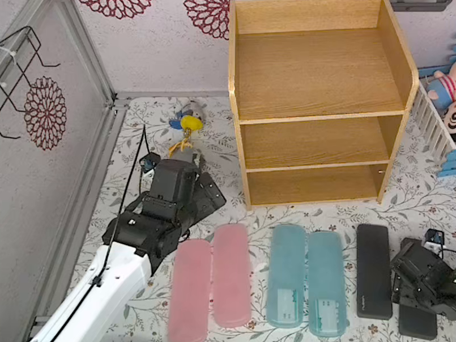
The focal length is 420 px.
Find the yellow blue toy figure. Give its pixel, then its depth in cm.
(184, 119), 113.1 cm
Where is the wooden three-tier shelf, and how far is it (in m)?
(323, 90), 0.805 m
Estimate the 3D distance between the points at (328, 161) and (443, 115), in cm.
36.0
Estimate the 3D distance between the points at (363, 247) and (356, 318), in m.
0.147
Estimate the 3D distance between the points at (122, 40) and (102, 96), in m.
0.206
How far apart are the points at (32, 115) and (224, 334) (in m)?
0.623
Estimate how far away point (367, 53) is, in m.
0.868
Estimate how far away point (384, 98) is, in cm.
78.2
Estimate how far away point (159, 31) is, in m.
1.115
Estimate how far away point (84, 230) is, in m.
0.978
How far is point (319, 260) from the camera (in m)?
0.916
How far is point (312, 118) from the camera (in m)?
0.760
